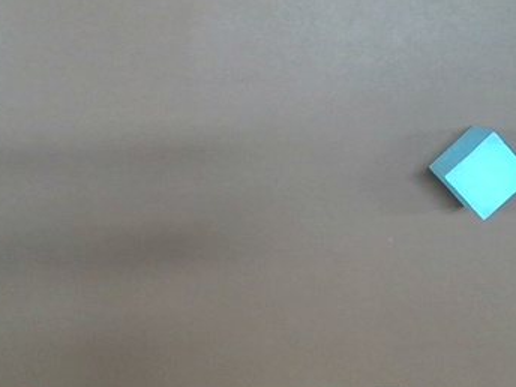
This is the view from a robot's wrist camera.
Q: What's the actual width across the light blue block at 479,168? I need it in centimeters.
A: 6.4
